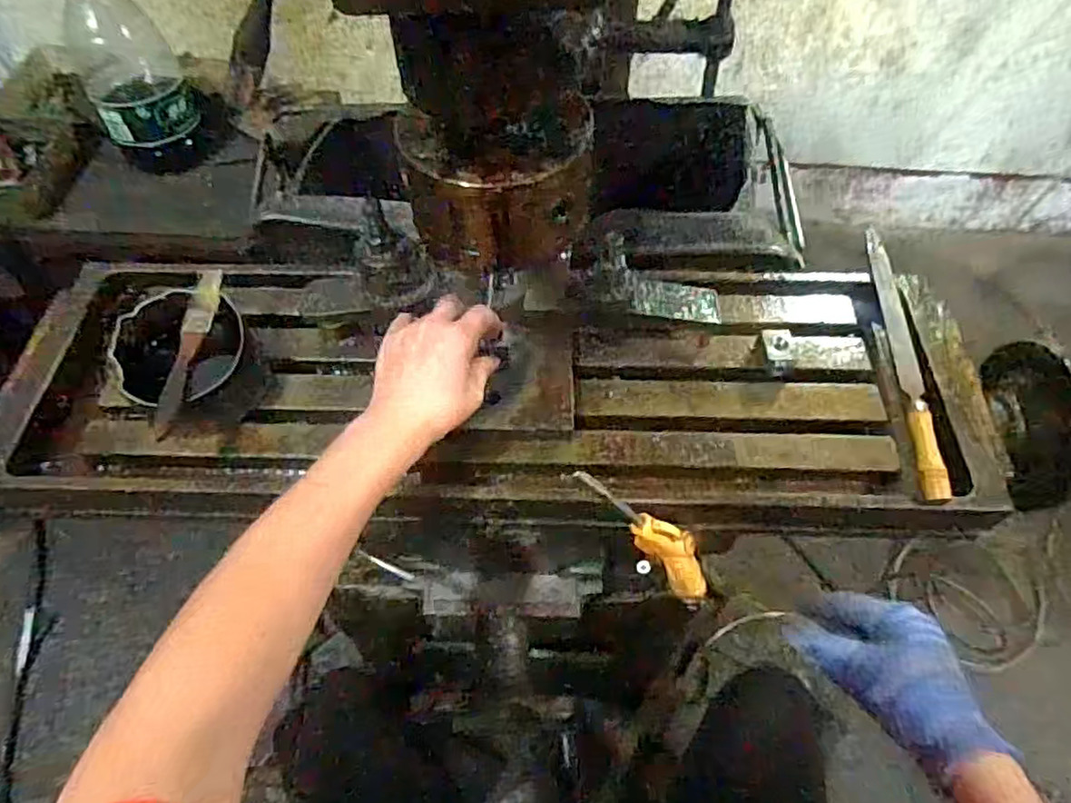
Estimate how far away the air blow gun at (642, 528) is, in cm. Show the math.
Edges: (584, 471), (700, 604)
Actual size: about 13.7 cm
Size in the image = sqrt((700 - 584)^2 + (604 - 471)^2) = 176 px
Focal length: about 660 px
Distance = focal length * actual size / size in the image = 660 * 13.7 / 176 = 51.4 cm
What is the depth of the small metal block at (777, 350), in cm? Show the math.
Edges: (777, 329), (777, 376)
Actual size: about 3.8 cm
Size in the image = 376 - 329 = 47 px
Distance = focal length * actual size / size in the image = 660 * 3.8 / 47 = 53.4 cm
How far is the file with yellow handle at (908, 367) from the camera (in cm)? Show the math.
Edges: (874, 230), (936, 504)
Actual size: about 23.8 cm
Size in the image = sqrt((936 - 874)^2 + (504 - 230)^2) = 281 px
Distance = focal length * actual size / size in the image = 660 * 23.8 / 281 = 55.9 cm
